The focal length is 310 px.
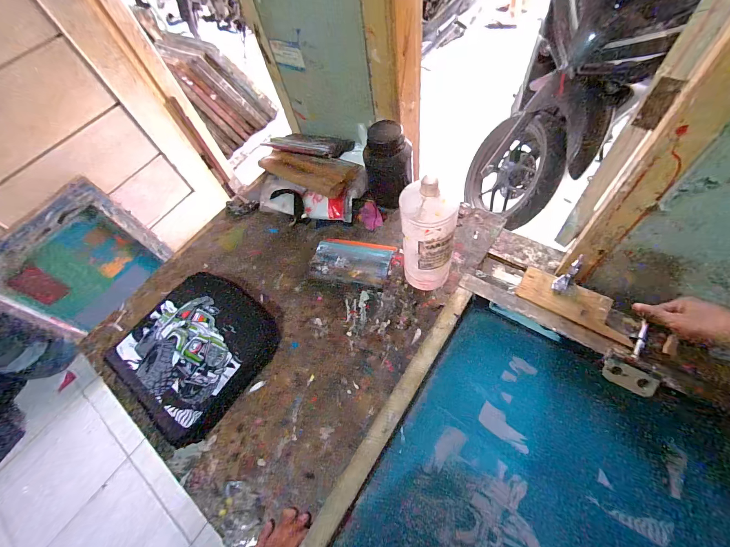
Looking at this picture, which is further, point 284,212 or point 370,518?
point 284,212

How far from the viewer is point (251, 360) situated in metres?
0.546

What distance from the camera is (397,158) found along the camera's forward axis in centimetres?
60.9

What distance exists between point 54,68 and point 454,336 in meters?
1.486

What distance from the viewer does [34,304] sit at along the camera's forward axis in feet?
3.539

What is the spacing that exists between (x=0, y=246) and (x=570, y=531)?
61.52 inches

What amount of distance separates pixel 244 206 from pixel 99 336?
415 mm

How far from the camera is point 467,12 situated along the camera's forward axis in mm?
1934

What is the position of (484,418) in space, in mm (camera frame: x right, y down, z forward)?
(179, 217, 462)

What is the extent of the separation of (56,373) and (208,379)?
1.352 meters

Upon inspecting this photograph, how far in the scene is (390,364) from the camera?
527mm

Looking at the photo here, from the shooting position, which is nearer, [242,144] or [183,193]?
[183,193]

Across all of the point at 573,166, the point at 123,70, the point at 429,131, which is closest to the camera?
the point at 573,166

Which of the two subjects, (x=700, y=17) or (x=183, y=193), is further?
(x=183, y=193)

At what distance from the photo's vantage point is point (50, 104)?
3.429 feet

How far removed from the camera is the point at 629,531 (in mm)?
377

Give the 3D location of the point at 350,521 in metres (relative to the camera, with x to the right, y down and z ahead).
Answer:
(-0.019, 0.336, 0.419)

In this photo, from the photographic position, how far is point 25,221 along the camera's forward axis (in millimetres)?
1044

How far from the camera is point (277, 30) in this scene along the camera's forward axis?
626 millimetres

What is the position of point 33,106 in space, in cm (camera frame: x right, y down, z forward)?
(-108.3, -54.4, 101.1)

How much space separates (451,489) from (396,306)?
287 millimetres

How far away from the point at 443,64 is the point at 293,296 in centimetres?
249.3

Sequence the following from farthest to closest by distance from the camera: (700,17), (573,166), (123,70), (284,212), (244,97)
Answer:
(244,97) → (123,70) → (573,166) → (284,212) → (700,17)
